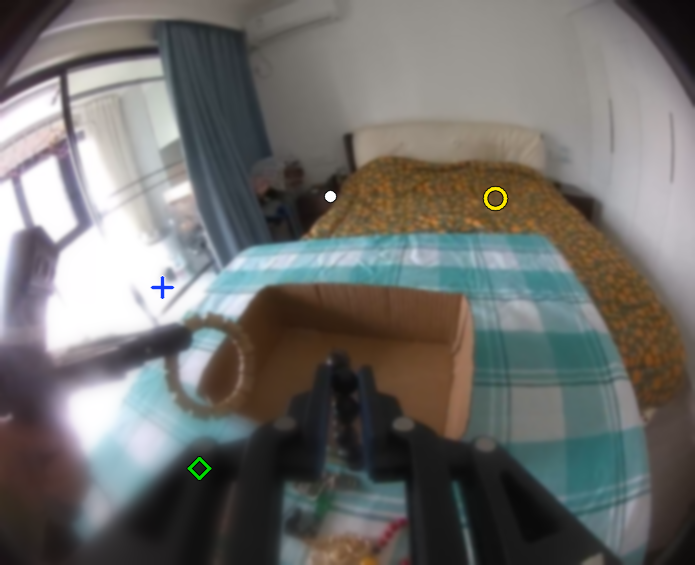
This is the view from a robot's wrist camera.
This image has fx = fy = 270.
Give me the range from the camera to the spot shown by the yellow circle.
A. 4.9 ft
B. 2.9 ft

A. 4.9 ft

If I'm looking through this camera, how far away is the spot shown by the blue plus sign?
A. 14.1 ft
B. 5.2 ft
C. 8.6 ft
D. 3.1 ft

C. 8.6 ft

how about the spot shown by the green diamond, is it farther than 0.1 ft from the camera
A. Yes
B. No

A. Yes

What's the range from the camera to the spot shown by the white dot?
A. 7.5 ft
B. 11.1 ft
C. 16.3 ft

A. 7.5 ft

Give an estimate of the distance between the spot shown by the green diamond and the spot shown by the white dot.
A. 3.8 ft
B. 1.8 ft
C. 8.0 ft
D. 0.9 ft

C. 8.0 ft

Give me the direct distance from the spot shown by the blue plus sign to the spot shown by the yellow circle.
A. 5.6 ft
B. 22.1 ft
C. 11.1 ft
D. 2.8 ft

C. 11.1 ft

